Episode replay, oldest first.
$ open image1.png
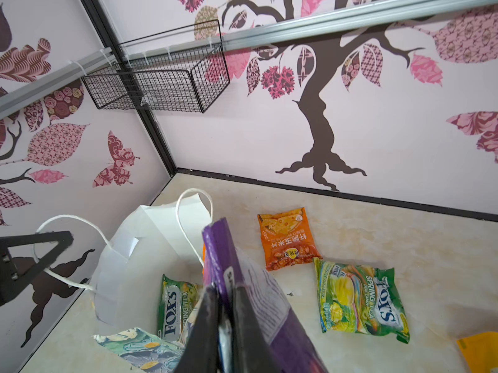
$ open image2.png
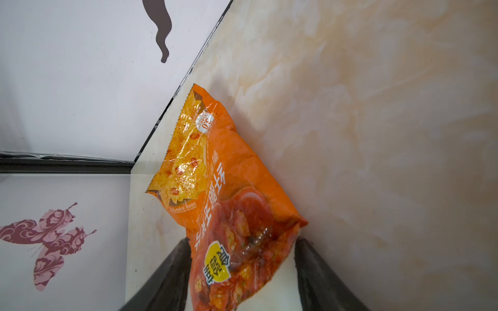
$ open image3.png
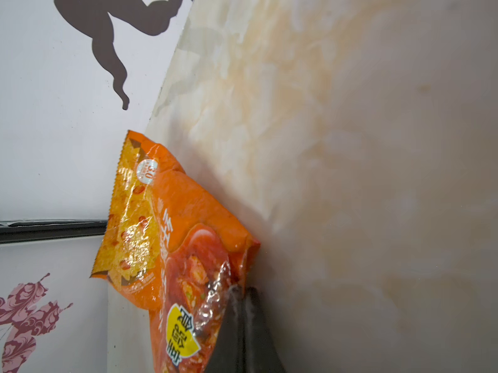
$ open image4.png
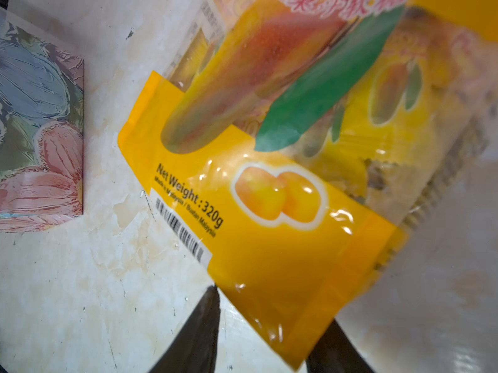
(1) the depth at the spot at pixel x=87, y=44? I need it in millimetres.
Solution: Around 296 mm.
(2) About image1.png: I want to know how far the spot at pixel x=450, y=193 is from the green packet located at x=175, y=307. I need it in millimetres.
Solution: Around 695 mm.
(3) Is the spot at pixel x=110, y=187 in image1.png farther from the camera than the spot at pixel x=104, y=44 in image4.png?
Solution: Yes.
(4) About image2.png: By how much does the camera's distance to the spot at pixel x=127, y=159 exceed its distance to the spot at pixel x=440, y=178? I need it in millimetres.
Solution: Around 520 mm.
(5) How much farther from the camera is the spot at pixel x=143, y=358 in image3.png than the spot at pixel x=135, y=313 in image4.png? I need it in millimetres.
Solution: 43 mm.
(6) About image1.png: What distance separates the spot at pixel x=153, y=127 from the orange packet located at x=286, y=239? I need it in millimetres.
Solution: Around 599 mm.
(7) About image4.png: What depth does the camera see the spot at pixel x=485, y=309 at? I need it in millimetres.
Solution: Around 88 mm.
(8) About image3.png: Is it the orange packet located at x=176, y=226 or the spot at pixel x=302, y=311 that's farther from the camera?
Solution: The orange packet located at x=176, y=226.
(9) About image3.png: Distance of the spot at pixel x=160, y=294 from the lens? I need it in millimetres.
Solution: Around 148 mm.
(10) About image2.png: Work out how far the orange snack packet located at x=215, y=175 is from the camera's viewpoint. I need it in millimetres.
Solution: Around 128 mm.
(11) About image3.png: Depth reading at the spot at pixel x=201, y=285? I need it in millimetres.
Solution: Around 101 mm.
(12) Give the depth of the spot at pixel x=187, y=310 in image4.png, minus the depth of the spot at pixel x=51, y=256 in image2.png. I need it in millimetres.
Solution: -274 mm.
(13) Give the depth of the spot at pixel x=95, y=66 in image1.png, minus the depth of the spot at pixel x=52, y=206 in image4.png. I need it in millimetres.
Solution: 289 mm.
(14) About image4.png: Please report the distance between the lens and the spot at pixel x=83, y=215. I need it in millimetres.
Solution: Around 262 mm.
